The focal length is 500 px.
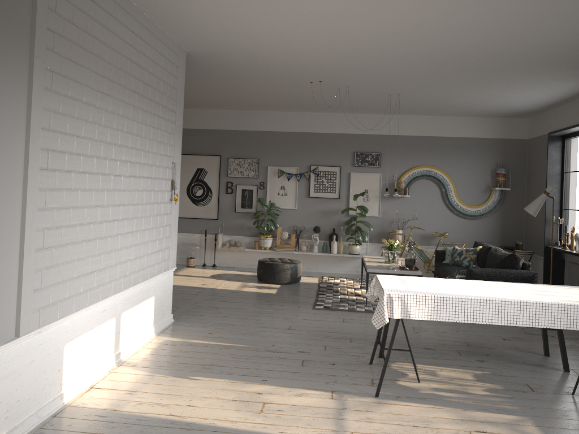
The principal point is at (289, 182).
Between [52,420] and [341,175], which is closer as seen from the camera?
[52,420]

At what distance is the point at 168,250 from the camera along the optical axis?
526 centimetres

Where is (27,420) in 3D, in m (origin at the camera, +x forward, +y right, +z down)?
(2.96, -1.55, 1.41)

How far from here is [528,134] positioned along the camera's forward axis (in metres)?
9.07

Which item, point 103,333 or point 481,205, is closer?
point 103,333

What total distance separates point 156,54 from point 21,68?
2013 millimetres

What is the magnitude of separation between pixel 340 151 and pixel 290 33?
4.78 metres

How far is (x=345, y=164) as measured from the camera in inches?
369

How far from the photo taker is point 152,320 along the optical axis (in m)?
4.95

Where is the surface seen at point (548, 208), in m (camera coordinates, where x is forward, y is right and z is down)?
(8.07, 4.17, 0.42)

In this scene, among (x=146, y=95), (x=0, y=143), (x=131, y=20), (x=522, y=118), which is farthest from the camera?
(x=522, y=118)

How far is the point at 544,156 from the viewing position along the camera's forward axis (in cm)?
832

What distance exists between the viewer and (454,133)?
9198 mm

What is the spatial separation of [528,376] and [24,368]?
3.88m

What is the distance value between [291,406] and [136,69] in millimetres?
2951

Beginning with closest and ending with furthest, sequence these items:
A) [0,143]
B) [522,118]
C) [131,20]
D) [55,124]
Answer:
[0,143], [55,124], [131,20], [522,118]

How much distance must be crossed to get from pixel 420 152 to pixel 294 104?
100 inches

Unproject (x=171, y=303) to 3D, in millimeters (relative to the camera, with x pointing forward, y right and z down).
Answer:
(5489, -1300, 1321)

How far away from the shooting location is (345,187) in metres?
9.37

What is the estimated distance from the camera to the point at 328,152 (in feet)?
30.9

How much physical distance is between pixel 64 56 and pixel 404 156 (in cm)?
707

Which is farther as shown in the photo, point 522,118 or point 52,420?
point 522,118

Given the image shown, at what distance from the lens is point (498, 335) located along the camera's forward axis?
18.1 feet
